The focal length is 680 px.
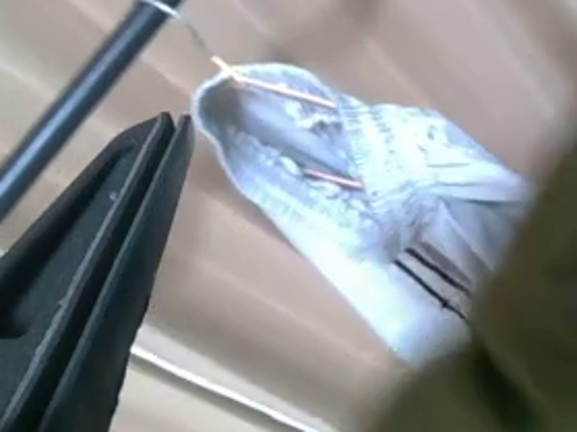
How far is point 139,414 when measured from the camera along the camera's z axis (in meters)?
0.779

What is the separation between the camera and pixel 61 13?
59.5cm

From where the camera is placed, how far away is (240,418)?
0.846 metres

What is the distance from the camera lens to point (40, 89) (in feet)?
2.025

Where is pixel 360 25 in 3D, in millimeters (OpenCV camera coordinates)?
(82, -212, 727)

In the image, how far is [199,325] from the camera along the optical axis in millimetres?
789

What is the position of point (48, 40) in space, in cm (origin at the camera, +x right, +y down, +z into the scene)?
(-20.4, -15.4, 60.2)

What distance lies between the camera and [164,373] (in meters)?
0.778

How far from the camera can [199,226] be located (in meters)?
0.749

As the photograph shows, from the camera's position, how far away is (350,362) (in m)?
0.915

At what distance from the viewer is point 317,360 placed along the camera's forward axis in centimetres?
88.8

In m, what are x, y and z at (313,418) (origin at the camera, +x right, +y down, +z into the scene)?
(0.038, 0.266, 0.915)
